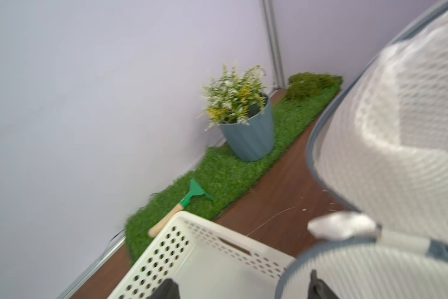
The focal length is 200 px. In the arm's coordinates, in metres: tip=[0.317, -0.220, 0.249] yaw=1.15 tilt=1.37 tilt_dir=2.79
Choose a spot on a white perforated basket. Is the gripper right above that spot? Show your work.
White perforated basket: pixel (225, 269)
Spot straight below the gripper: below the picture
Gap right in the picture: about -0.103 m
Gap up in the picture: about 0.127 m
Picture right, in the arm's axes = (cos(yaw), sin(yaw)) = (cos(1.15), sin(1.15)) = (0.408, 0.913)
Picture up, in the arm's axes = (-sin(yaw), cos(yaw)) = (-0.913, 0.408)
Move = gap right * picture right + gap up * picture up = -0.103 * (0.408, 0.913) + 0.127 * (-0.913, 0.408) = (-0.158, -0.042) m
New position = tip + move = (0.317, -0.220) + (-0.158, -0.042) = (0.159, -0.262) m
Length of the move = sqrt((-0.158)^2 + (-0.042)^2) = 0.163 m
Lined up (within 0.02 m)? 0.163 >= 0.02, so no
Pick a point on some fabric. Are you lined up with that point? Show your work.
Fabric: pixel (439, 101)
Spot straight below the gripper: below the picture
Gap right in the picture: about 0.099 m
Gap up in the picture: about 0.040 m
Picture right, in the arm's axes = (cos(yaw), sin(yaw)) = (cos(1.15), sin(1.15)) = (0.408, 0.913)
Picture up, in the arm's axes = (-sin(yaw), cos(yaw)) = (-0.913, 0.408)
Move = gap right * picture right + gap up * picture up = 0.099 * (0.408, 0.913) + 0.040 * (-0.913, 0.408) = (0.004, 0.107) m
New position = tip + move = (0.317, -0.220) + (0.004, 0.107) = (0.321, -0.113) m
Length of the move = sqrt(0.004^2 + 0.107^2) = 0.107 m
Lined up (within 0.02 m)? 0.107 >= 0.02, so no
